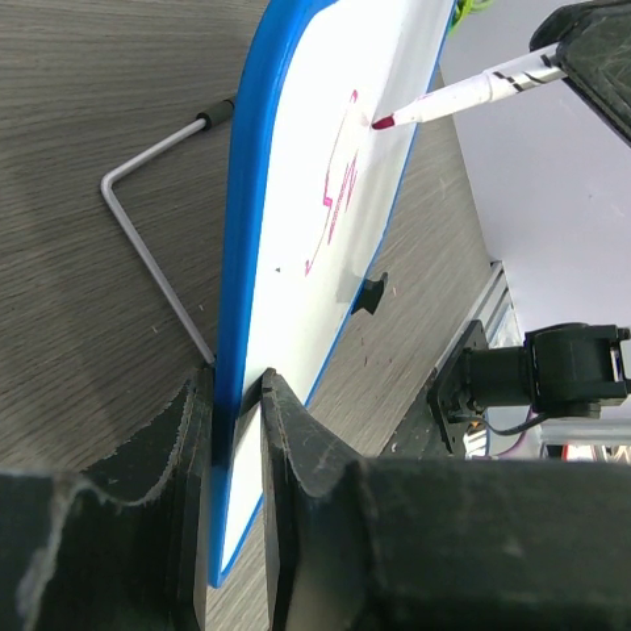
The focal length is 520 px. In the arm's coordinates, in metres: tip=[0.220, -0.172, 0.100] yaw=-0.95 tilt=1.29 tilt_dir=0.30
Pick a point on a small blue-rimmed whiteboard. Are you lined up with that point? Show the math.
Small blue-rimmed whiteboard: at (331, 65)
Where the gripper would land if lowered vertically: (71, 403)
Offset right in the picture ≈ -0.029 m, ignoring height (the point only appears right of the landing spot because of the viewpoint)
Offset up in the picture ≈ 0.060 m
Picture right, in the arm's axes = (cos(yaw), sin(yaw)) = (cos(-0.95), sin(-0.95)) = (0.582, -0.813)
Picture up, in the arm's axes = (-sin(yaw), cos(yaw)) = (0.813, 0.582)
Move = offset right * picture right + offset up * picture up = -0.029 * (0.582, -0.813) + 0.060 * (0.813, 0.582) = (0.032, 0.058) m
Goal = tip + move = (0.220, -0.172) + (0.032, 0.058) = (0.252, -0.114) m
Length of the move = sqrt(0.032^2 + 0.058^2) = 0.066 m
Lined up (within 0.02 m)? 0.066 >= 0.02, so no
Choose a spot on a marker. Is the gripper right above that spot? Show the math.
Marker: at (537, 69)
Where the gripper would land if lowered vertically: (71, 403)
Offset right in the picture ≈ 0.042 m
Offset up in the picture ≈ 0.089 m
Picture right, in the arm's axes = (cos(yaw), sin(yaw)) = (cos(-0.95), sin(-0.95)) = (0.582, -0.813)
Picture up, in the arm's axes = (-sin(yaw), cos(yaw)) = (0.813, 0.582)
Move = offset right * picture right + offset up * picture up = 0.042 * (0.582, -0.813) + 0.089 * (0.813, 0.582) = (0.097, 0.018) m
Goal = tip + move = (0.220, -0.172) + (0.097, 0.018) = (0.317, -0.154) m
Length of the move = sqrt(0.097^2 + 0.018^2) = 0.099 m
Lined up (within 0.02 m)? 0.099 >= 0.02, so no
